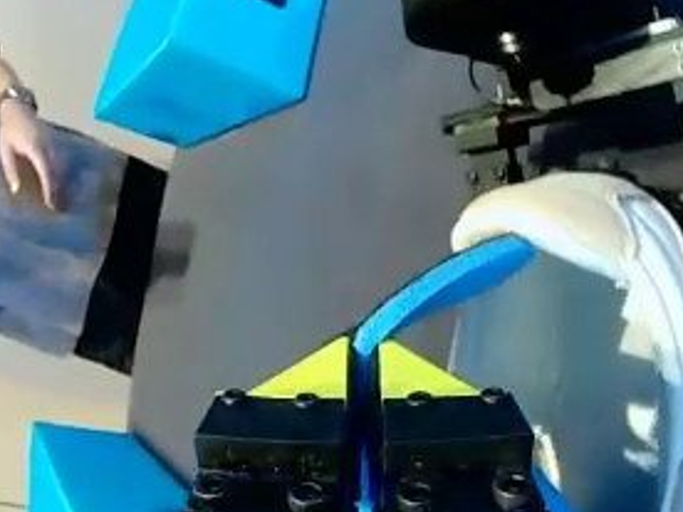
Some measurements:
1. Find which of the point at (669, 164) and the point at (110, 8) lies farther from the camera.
point at (110, 8)
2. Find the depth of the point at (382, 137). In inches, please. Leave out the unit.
14.6
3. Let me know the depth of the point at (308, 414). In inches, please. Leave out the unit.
3.6
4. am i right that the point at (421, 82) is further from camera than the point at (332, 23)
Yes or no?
No
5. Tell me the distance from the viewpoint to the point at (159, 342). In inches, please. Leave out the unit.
24.6
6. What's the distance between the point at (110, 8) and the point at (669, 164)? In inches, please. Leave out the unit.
78.3
